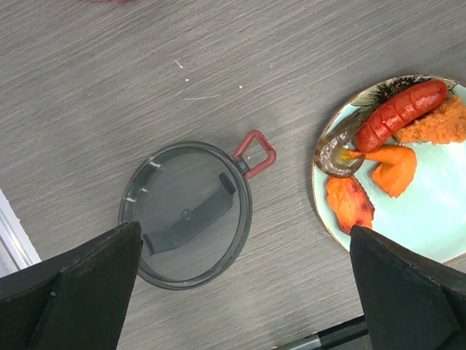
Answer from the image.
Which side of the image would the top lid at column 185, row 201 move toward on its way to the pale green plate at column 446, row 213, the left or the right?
Right

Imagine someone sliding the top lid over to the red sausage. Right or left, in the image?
Right

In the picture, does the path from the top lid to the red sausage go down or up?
Up

